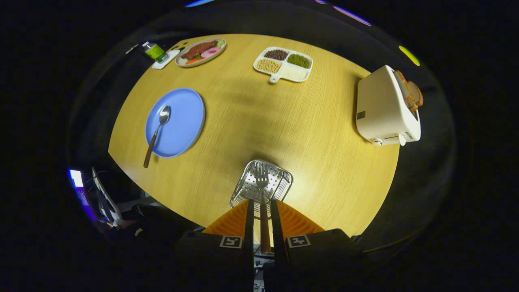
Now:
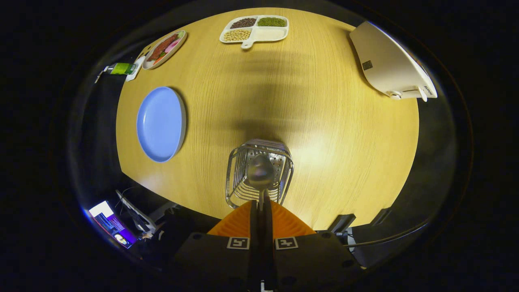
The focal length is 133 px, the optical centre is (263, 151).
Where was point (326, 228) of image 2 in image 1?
hidden
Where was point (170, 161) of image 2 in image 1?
[170, 159]
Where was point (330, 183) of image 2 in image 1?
[309, 206]
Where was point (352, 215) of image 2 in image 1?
hidden
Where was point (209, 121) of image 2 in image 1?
[223, 135]
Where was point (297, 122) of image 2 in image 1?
[295, 154]
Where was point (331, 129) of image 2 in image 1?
[318, 163]
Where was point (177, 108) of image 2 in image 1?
[199, 114]
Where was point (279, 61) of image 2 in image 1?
[294, 101]
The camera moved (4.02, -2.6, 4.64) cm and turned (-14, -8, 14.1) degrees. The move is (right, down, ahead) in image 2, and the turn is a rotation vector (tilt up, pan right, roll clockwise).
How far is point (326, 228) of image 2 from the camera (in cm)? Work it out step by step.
Same point in image 1: hidden, so can't triangulate
Depth ≈ 25.5 cm
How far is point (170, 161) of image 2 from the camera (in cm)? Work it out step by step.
Same point in image 1: (170, 159)
Lens distortion: too large to triangulate
Depth ≈ 30.0 cm
